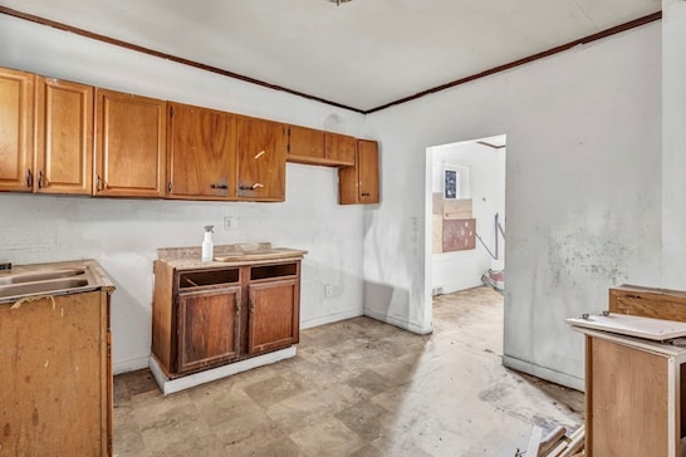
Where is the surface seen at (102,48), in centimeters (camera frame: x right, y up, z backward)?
(-187, 140, -254)

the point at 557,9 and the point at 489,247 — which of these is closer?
the point at 557,9

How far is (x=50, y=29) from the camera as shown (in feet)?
7.64

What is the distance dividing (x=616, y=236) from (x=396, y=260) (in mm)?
2084

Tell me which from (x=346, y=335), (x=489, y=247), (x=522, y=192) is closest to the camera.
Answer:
(x=522, y=192)

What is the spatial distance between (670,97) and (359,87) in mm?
2420

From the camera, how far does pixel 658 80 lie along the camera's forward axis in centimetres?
227

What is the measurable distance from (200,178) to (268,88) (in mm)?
1358

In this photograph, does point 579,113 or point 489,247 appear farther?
point 489,247

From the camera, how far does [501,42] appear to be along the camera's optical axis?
2641mm

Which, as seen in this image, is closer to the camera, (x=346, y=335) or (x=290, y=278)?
(x=290, y=278)

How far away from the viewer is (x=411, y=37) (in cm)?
255

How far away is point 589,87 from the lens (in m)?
2.59

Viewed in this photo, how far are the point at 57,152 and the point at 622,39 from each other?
391 cm

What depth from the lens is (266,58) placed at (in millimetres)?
2866

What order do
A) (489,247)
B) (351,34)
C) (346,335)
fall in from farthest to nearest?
(489,247), (346,335), (351,34)

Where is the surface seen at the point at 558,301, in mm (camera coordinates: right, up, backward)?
(1713, -582, -2782)

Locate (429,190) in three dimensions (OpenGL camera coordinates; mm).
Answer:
(944, 429, -3775)

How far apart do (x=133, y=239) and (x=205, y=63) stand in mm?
1659

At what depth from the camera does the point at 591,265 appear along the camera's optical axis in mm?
2629

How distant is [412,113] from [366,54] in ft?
3.86

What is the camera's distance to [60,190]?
83.6 inches

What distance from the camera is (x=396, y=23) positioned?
2358 millimetres
